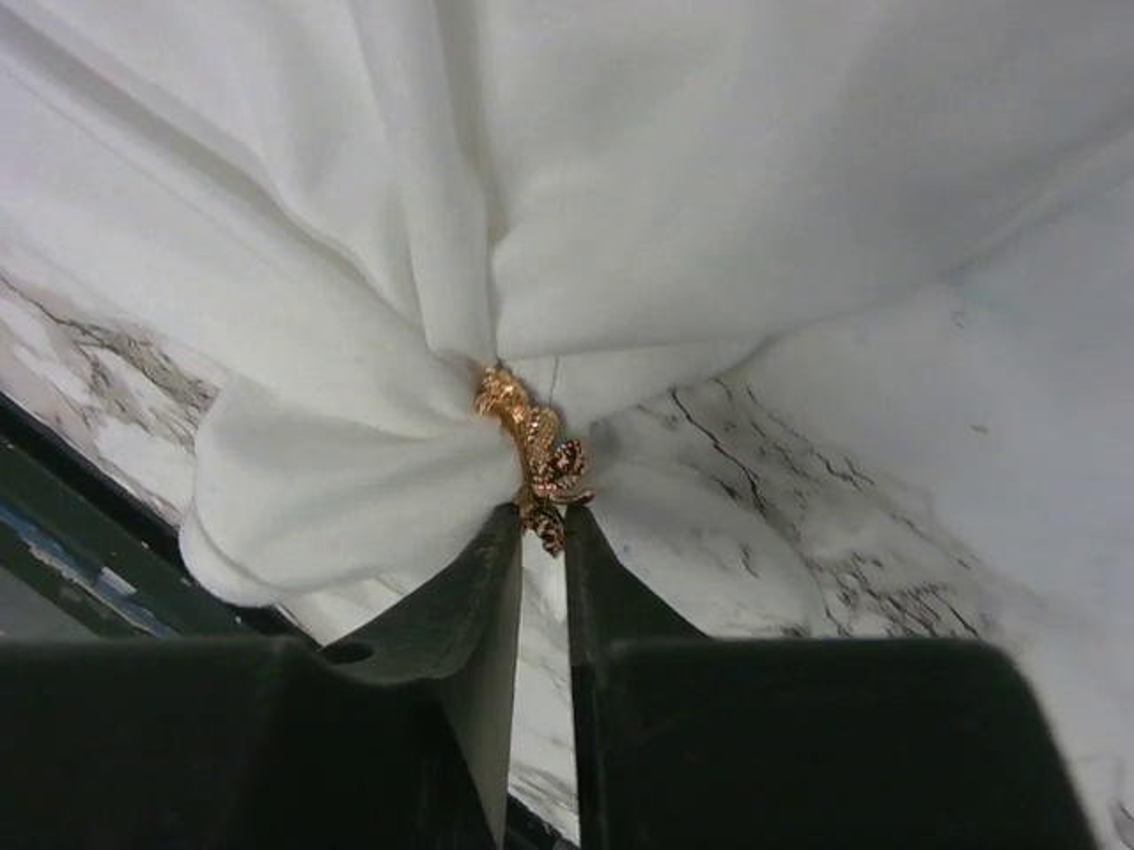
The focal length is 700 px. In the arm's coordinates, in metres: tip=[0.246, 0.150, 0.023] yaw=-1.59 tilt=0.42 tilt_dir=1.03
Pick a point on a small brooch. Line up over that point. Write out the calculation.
Small brooch: at (553, 464)
Spot straight below the gripper: (543, 520)
Error right in the image ≈ 0.002 m
Error up in the image ≈ 0.015 m
Image right, in the arm's axes = (cos(yaw), sin(yaw)) = (cos(-1.59), sin(-1.59)) = (-0.019, -1.000)
Image up, in the arm's axes = (-sin(yaw), cos(yaw)) = (1.000, -0.019)
Move = error right × image right + error up × image up = 0.002 × (-0.019, -1.000) + 0.015 × (1.000, -0.019) = (0.015, -0.002) m
New position = tip + move = (0.246, 0.150) + (0.015, -0.002) = (0.261, 0.148) m
Length of the move = √(0.015² + (-0.002)²) = 0.015 m
Lined up already (within 0.02 m)? 0.015 < 0.02, so yes
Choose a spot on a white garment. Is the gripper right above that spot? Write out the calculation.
White garment: at (364, 199)
Spot straight below the gripper: (543, 520)
Error right in the image ≈ -0.030 m
Error up in the image ≈ 0.065 m
Image right, in the arm's axes = (cos(yaw), sin(yaw)) = (cos(-1.59), sin(-1.59)) = (-0.019, -1.000)
Image up, in the arm's axes = (-sin(yaw), cos(yaw)) = (1.000, -0.019)
Move = error right × image right + error up × image up = -0.030 × (-0.019, -1.000) + 0.065 × (1.000, -0.019) = (0.066, 0.029) m
New position = tip + move = (0.246, 0.150) + (0.066, 0.029) = (0.312, 0.179) m
Length of the move = √(0.066² + 0.029²) = 0.072 m
Lined up (within 0.02 m)? 0.072 ≥ 0.02, so no
